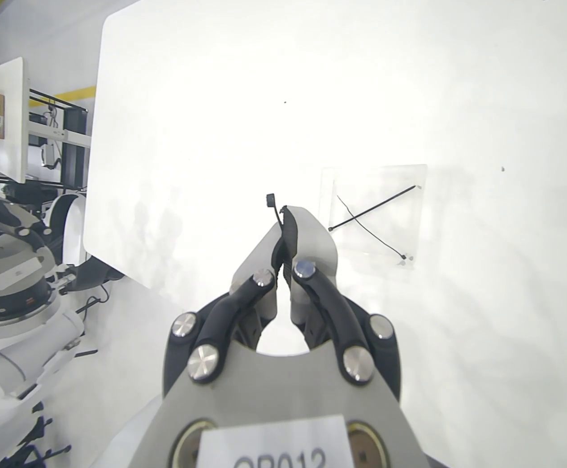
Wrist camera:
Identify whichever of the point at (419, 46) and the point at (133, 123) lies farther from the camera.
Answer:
point at (133, 123)
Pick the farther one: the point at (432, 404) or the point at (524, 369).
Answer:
point at (432, 404)
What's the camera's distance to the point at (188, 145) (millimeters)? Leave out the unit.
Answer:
353
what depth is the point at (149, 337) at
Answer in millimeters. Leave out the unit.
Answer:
1842
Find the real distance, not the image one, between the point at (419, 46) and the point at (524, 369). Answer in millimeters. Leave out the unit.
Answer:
314
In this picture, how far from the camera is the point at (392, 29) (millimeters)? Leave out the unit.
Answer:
197
